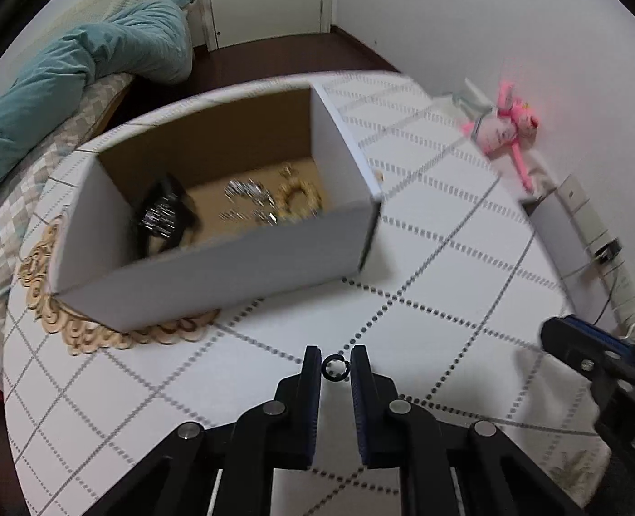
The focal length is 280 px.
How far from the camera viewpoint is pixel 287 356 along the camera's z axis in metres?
0.152

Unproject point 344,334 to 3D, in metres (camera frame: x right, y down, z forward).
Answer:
(0.016, 0.045, 0.158)

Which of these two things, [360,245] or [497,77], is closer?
[360,245]

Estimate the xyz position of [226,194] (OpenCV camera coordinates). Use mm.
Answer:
(-72, -50, 208)

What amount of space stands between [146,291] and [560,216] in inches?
33.38

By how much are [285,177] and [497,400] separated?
224 mm

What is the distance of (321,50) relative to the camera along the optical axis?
143.4 cm

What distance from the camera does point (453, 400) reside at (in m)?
0.136

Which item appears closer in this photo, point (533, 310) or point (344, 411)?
point (344, 411)

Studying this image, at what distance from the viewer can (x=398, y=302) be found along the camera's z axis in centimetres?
16.7

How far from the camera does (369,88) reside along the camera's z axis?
0.301 m

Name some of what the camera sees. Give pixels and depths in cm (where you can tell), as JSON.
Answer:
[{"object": "small black ring", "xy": [334, 367]}, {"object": "teal blanket", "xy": [58, 81]}, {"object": "white cardboard box", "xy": [222, 262], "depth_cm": 12.3}, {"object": "gold ornament", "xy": [90, 331]}]

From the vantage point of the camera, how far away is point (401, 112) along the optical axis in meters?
0.273

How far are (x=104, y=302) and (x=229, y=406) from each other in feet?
0.302

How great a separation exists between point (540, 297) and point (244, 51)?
2.082 metres

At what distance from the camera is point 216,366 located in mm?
148

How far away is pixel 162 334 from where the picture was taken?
15.7 centimetres

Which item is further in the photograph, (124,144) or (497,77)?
(497,77)
